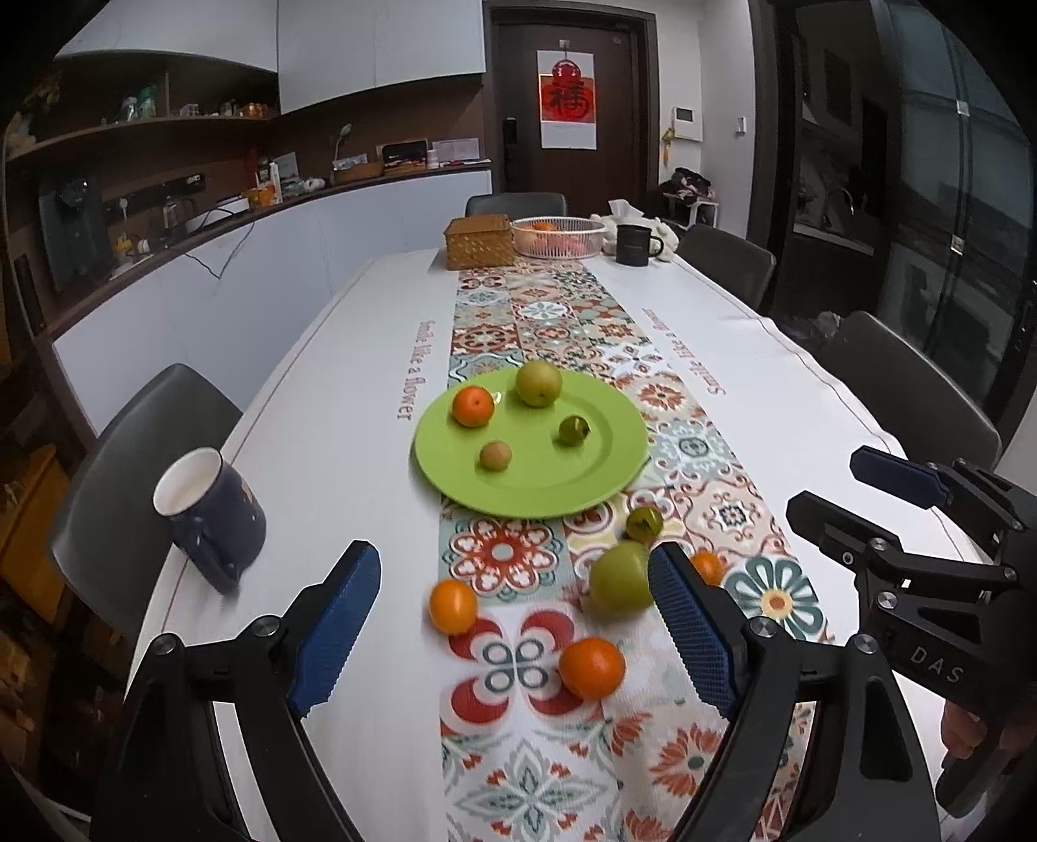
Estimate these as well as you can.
To slide the blue mug away from the centre of the photo, which side of it should I push, right or left?

right

If a radar at the camera scanned the scene, which of the yellow-green round fruit seen at [538, 381] or the blue mug would give the longer echo delay?

the yellow-green round fruit

After the wrist spins the camera 180 degrees about its viewing axis, where does the blue mug appear, left or right?

right

